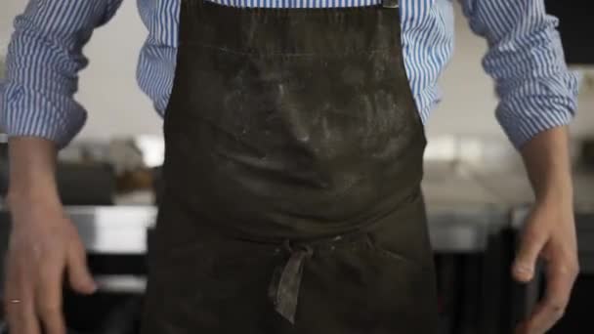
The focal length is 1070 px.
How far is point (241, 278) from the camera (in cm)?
138.1
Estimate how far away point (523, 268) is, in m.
1.344
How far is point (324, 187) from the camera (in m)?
1.331
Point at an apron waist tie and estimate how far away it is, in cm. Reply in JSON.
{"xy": [289, 280], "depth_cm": 134.2}
